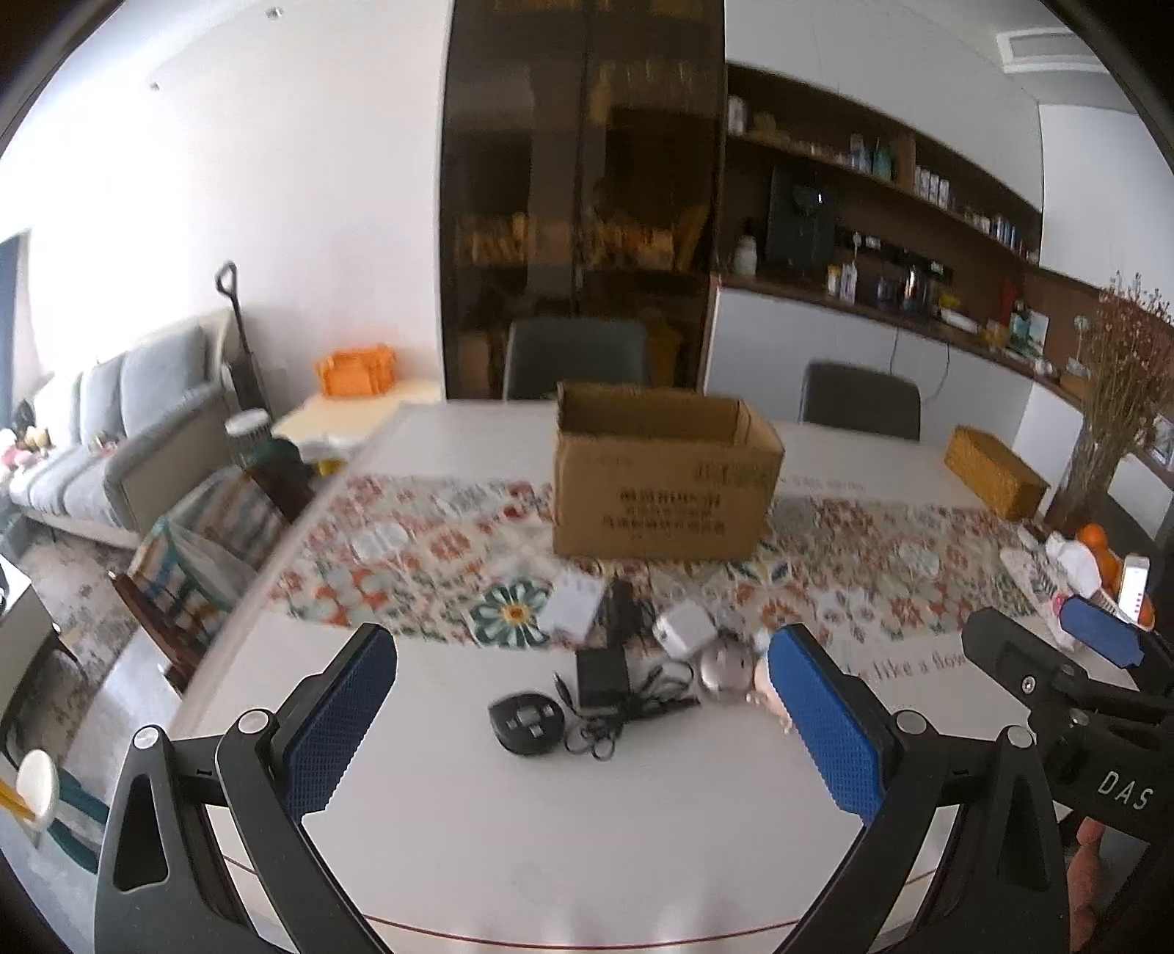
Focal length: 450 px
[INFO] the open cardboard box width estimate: 229 mm
